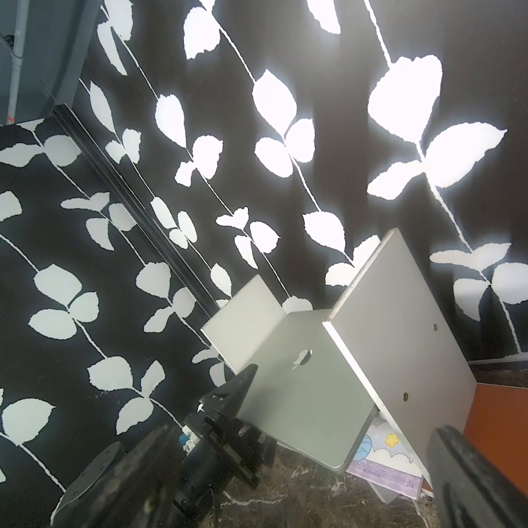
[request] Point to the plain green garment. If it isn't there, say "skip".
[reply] skip
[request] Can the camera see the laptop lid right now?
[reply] yes
